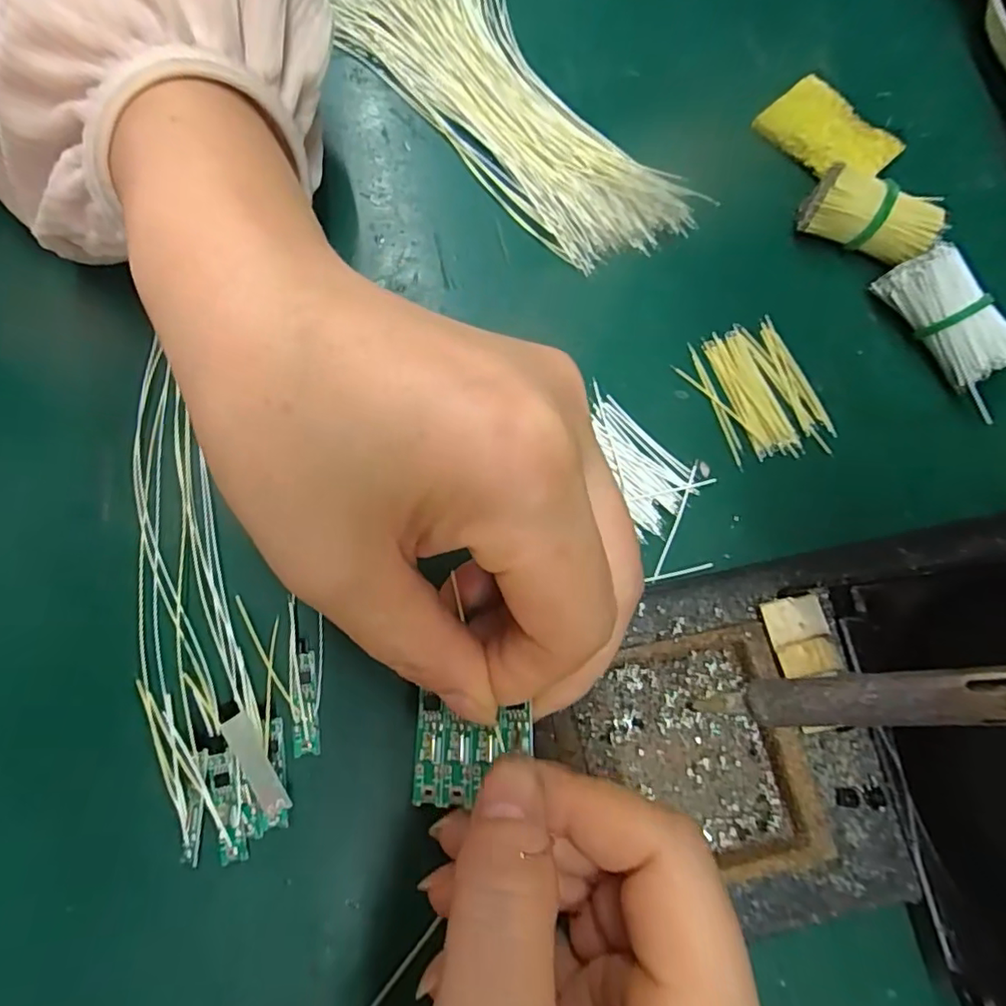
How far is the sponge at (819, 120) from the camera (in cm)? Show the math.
Edges: (779, 97), (880, 174)
Actual size ≈ 5.7 cm
Size in pixels = √((880 − 779)² + (174 − 97)²) = 127 px
Focal length ≈ 580 px
Distance = focal length × actual size ÷ size in pixels = 580 × 5.7 ÷ 127 = 26.0 cm
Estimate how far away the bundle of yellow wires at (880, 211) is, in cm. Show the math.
Edges: (811, 193), (937, 242)
Actual size ≈ 5.4 cm
Size in pixels = √((937 − 811)² + (242 − 193)²) = 135 px
Distance = focal length × actual size ÷ size in pixels = 580 × 5.4 ÷ 135 = 23.2 cm
